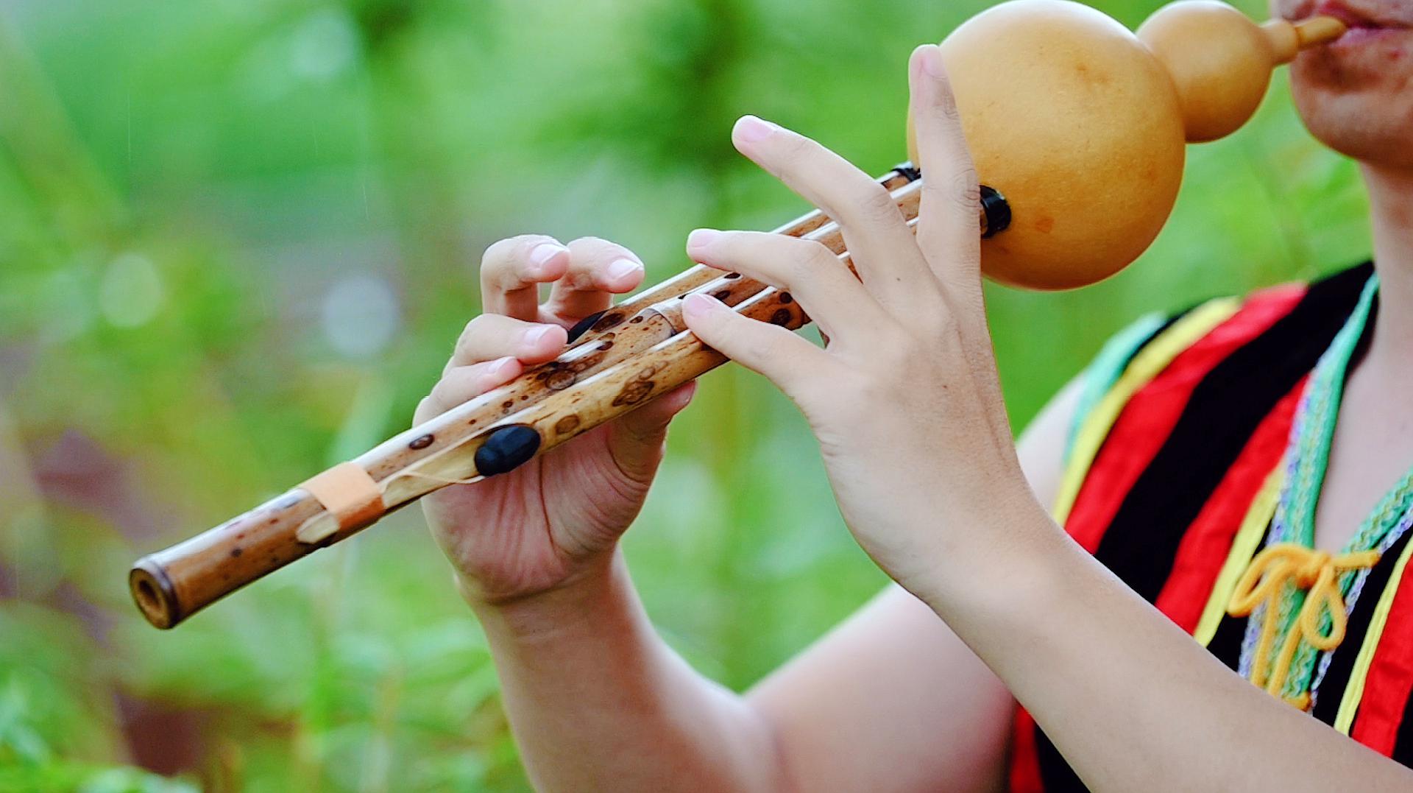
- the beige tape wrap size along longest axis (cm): 3
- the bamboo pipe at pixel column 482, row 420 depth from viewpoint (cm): 63
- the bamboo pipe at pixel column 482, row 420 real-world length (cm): 29
